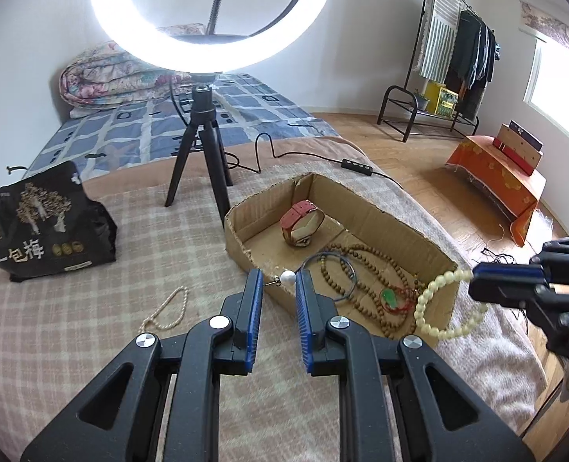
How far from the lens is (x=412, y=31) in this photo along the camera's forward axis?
4.541 ft

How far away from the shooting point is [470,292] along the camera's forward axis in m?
0.111

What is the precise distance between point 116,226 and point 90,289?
0.358 ft

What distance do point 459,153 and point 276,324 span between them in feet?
5.505

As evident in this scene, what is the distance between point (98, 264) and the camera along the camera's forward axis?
254 millimetres

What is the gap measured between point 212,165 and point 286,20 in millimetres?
200

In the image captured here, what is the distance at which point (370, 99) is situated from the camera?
1838 mm

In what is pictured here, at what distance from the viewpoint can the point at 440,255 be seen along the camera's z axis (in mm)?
265

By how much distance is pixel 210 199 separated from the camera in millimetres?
380

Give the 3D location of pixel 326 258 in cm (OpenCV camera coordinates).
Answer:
(5.6, 3.7, 31.6)

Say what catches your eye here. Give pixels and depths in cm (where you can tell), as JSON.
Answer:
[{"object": "black snack bag", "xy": [42, 226]}, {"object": "pearl necklace", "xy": [167, 308]}, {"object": "cardboard box", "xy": [393, 226], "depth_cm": 30.5}, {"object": "black tripod", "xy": [210, 153], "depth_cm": 27.4}, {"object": "small pearl earring", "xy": [288, 278]}, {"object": "pink watch", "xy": [299, 222]}]

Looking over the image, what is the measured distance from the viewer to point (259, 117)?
70.7 cm

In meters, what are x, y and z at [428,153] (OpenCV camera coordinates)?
(1.118, -0.582, 1.556)

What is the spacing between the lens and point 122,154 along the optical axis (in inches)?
18.45

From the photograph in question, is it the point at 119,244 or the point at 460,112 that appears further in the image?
the point at 460,112

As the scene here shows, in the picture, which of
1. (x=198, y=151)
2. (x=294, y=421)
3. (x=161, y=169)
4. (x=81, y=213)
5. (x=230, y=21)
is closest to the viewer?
(x=294, y=421)

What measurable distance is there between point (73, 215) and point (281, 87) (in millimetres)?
1656

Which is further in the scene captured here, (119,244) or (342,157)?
(342,157)
